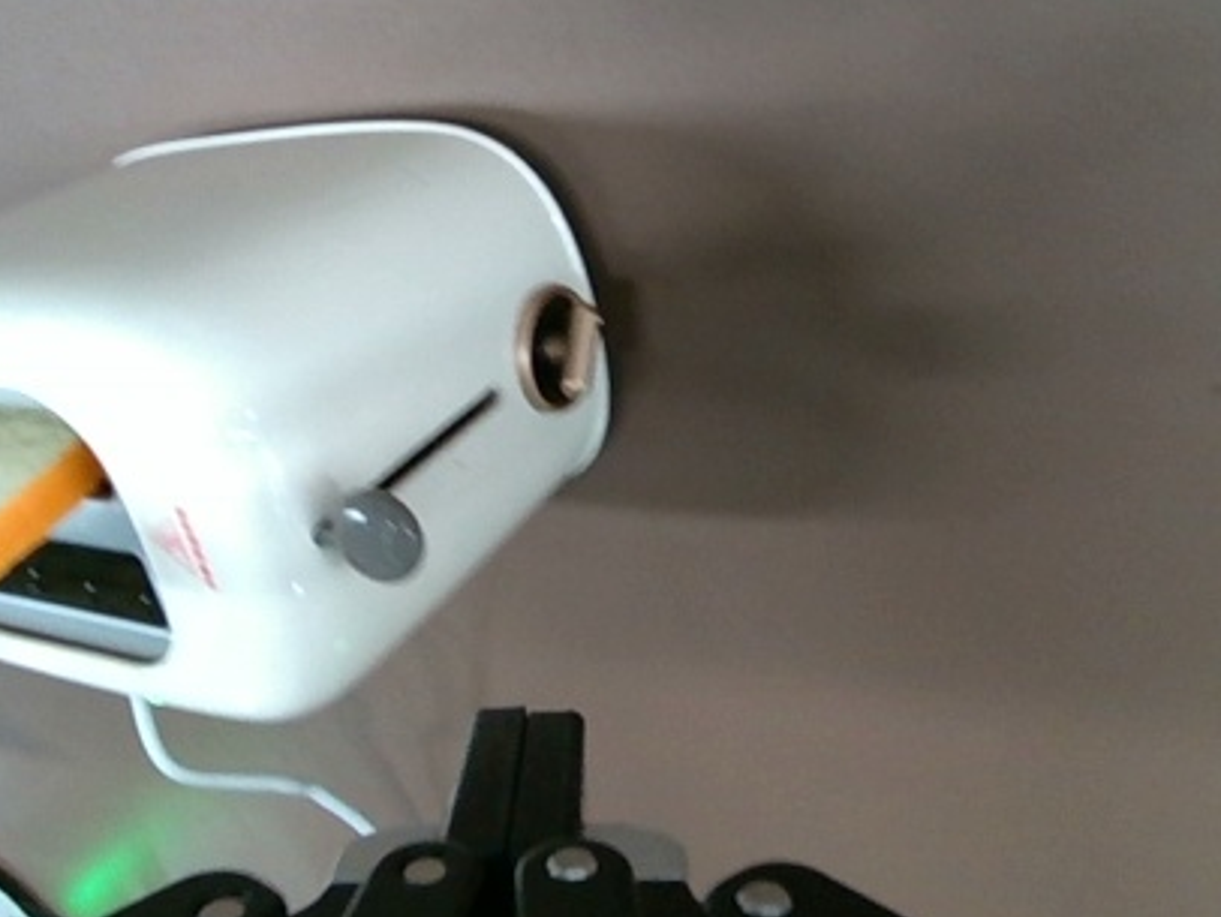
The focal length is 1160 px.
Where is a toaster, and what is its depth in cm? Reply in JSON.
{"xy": [239, 353], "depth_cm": 27.2}
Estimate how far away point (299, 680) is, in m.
0.295
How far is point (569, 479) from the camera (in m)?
0.436
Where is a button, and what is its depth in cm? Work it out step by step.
Location: (371, 533)
Endpoints: (343, 507), (409, 573)
Size in the image = √((409 − 343)² + (573 − 507)²) = 93 px
Physical size ≈ 2.2 cm
Distance = focal length × physical size / size in the image = 1160 × 2.2 / 93 = 27.4 cm
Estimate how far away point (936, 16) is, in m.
0.301
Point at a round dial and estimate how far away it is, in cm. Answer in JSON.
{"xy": [557, 353], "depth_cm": 35.3}
